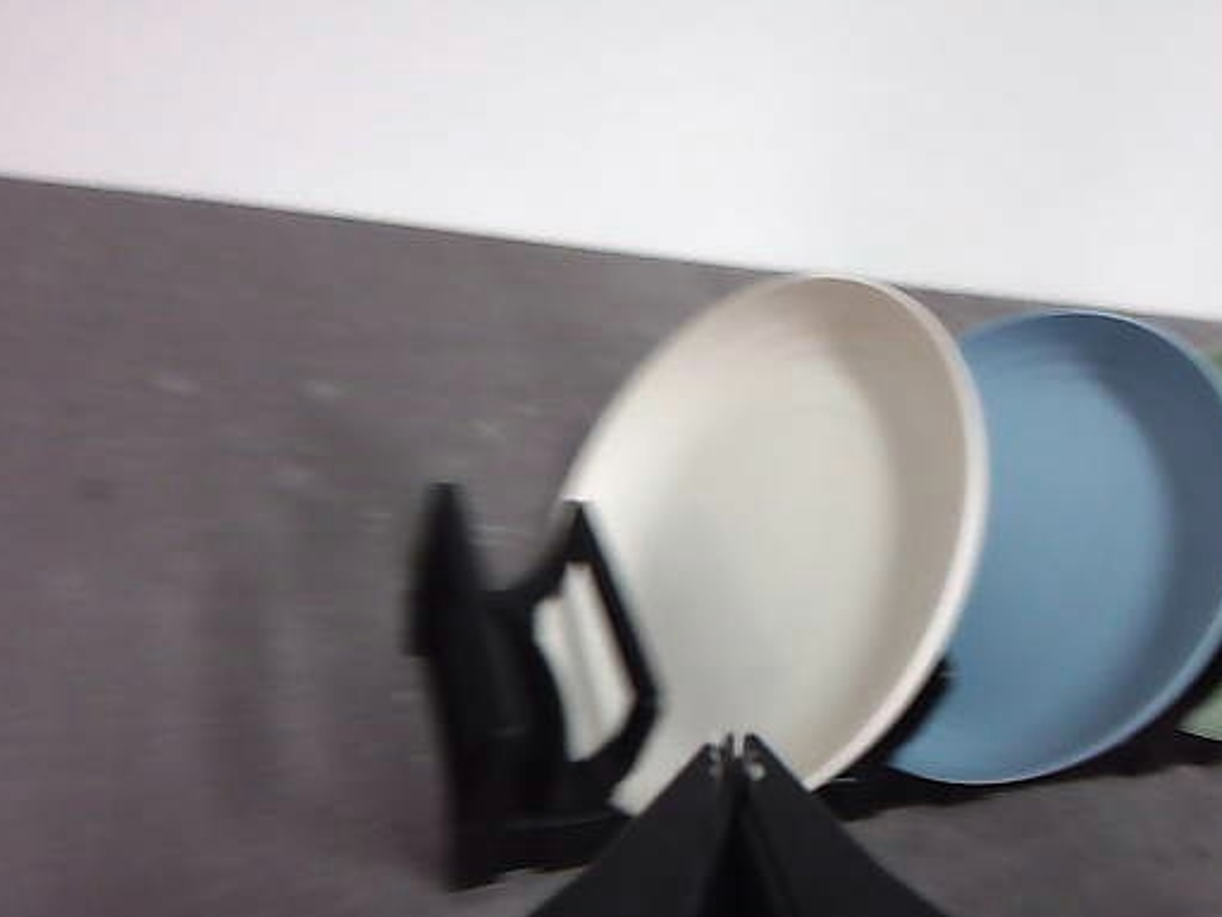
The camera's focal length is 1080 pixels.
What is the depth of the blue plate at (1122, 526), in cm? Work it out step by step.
True size ≈ 18.1 cm
Edges: (1054, 770), (1129, 320)
Size in pixels = √((1129 − 1054)² + (770 − 320)²) = 456 px
Depth = focal length × true size / size in pixels = 1080 × 18.1 / 456 = 42.9 cm
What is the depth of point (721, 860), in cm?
10.8
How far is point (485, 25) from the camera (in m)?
0.653
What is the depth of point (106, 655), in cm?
38.9
